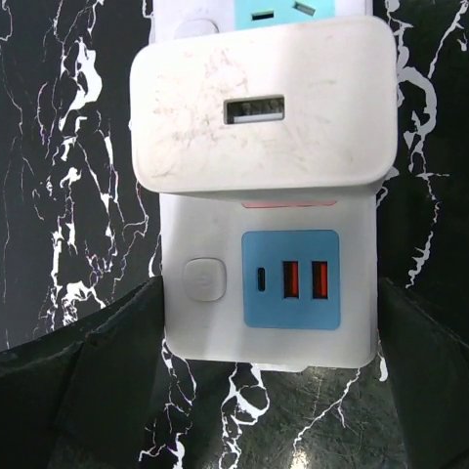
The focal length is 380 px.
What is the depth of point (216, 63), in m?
0.08
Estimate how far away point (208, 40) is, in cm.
7.6
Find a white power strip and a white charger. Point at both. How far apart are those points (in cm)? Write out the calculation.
White power strip: at (210, 324), depth ≈ 13.0 cm
White charger: at (254, 121), depth ≈ 7.7 cm
Offset in the image plane ≈ 5.6 cm
Depth offset = 13.0 - 7.7 = 5.3 cm
Straight-line distance = √(offset in the image plane² + depth offset²) = √(5.6² + 5.3²) = 7.7 cm
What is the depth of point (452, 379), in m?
0.09
